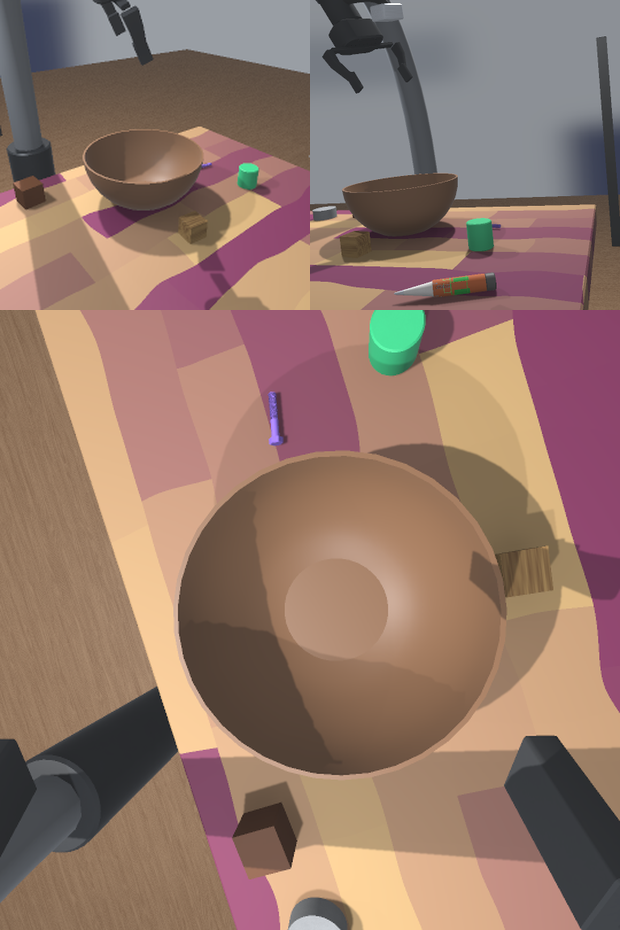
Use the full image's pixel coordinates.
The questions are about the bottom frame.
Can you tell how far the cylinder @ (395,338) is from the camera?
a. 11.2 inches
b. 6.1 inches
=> a
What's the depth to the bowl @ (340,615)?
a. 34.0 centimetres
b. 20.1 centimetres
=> a
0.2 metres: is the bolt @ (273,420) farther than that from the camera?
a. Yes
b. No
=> a
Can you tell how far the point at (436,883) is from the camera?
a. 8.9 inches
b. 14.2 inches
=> b
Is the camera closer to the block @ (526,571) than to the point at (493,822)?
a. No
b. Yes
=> b
